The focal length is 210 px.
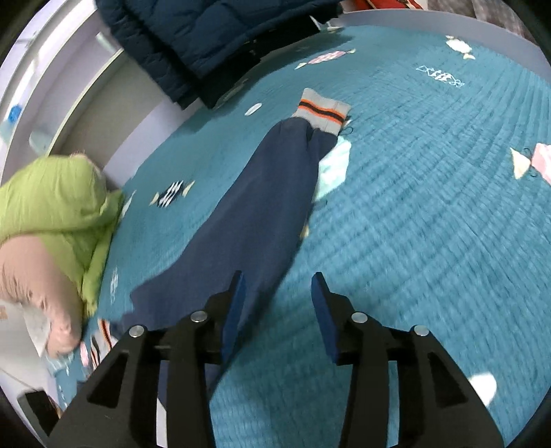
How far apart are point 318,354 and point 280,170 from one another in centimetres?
18.5

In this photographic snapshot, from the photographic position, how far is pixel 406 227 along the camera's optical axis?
0.149 m

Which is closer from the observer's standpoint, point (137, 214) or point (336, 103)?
point (336, 103)

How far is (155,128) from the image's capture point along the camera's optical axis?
0.693 m

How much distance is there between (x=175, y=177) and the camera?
0.453 metres

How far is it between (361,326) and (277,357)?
4.25 inches

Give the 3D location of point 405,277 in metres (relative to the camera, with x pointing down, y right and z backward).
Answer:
(0.038, 0.094, -0.132)

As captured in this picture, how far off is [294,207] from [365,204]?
0.066 meters

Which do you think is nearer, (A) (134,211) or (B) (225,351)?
(B) (225,351)

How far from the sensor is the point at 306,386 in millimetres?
124

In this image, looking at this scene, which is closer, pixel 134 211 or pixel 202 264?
pixel 202 264

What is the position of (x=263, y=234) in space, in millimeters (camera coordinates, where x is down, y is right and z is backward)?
(9, -12, -205)

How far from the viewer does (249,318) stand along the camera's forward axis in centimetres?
17.8

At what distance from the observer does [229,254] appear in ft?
0.699

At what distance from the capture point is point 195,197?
0.346 meters

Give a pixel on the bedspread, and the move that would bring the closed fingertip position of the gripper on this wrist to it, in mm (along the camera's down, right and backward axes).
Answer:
(430,214), offset (-46, 126, -13)

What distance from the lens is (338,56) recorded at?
40.9 cm

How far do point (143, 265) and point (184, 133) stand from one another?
1.681 feet
